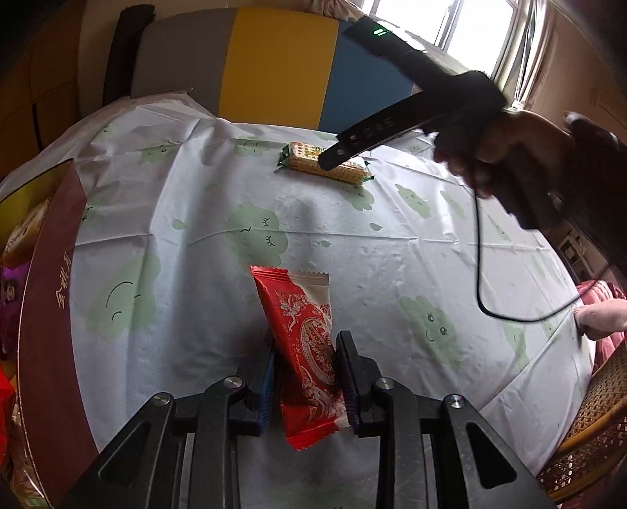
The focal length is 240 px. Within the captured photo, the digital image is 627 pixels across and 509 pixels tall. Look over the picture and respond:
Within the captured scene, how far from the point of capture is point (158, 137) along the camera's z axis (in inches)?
9.74

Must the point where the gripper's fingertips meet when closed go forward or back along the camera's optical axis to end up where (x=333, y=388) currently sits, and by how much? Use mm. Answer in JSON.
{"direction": "back", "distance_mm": 29}

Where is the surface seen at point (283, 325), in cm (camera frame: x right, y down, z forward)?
(-1.1, 2.3, 10.8)

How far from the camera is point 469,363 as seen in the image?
0.142 m

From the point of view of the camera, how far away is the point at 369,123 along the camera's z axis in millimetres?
134

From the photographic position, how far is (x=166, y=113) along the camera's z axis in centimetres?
31.2

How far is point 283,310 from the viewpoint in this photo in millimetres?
112

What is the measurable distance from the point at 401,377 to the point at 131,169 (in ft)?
1.021

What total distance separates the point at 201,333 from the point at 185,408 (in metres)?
0.054

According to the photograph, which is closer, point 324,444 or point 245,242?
point 324,444

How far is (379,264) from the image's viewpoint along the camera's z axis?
18.4cm

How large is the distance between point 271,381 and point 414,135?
948mm

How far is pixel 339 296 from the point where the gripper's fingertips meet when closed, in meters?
0.037

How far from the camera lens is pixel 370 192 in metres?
0.259

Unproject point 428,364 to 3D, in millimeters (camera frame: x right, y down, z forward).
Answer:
(78, 59, 136)

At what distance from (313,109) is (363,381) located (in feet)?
2.996

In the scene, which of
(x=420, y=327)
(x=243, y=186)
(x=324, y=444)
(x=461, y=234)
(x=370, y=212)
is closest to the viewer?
(x=324, y=444)

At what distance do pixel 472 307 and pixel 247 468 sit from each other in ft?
0.702

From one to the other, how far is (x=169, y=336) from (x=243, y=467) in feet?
0.257

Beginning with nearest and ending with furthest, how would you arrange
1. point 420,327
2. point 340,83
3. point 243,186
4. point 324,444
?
point 324,444
point 420,327
point 243,186
point 340,83

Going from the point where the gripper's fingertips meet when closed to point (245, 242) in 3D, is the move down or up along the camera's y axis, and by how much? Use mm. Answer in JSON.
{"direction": "up", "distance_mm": 57}

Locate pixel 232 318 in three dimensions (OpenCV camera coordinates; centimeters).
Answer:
(-4.2, 2.5, 12.7)

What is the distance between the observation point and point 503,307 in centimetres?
19.6

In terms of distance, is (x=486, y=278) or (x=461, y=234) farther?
(x=461, y=234)

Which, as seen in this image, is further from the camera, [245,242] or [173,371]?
[245,242]

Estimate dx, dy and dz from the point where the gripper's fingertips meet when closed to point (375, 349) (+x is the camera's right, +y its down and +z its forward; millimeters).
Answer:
(40, 10, 5)

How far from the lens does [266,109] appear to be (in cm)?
70.2
